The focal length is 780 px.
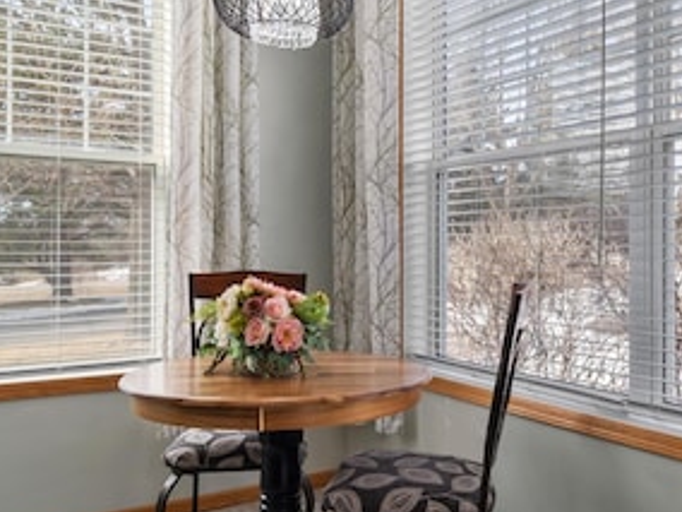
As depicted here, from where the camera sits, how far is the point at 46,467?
317 cm

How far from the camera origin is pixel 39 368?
128 inches

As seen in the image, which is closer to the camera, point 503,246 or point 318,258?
point 503,246

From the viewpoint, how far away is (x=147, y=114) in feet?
11.2

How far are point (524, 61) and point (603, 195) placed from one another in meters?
0.65

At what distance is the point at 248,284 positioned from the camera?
237 centimetres

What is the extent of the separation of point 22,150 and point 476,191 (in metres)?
1.75

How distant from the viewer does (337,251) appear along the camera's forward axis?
145 inches

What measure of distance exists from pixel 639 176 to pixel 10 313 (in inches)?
93.9

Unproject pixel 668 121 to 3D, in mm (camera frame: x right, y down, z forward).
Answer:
(951, -389, 2178)

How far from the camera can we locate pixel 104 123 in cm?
333

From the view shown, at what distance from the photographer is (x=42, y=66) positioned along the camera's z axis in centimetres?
321

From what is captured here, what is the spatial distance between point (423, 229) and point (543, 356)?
87 centimetres

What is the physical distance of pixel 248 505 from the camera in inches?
137

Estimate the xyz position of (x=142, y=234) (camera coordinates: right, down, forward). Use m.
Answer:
(-0.82, -0.09, 3.42)

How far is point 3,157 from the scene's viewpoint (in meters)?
3.16

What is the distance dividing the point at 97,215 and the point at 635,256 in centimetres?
215

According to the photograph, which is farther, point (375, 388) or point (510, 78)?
point (510, 78)

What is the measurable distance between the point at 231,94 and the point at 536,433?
6.08 feet

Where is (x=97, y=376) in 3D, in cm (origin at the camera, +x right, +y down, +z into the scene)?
(-96, 49, 327)

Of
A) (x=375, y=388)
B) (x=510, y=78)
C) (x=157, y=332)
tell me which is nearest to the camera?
(x=375, y=388)

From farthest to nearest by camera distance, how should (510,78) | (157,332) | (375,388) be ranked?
1. (157,332)
2. (510,78)
3. (375,388)
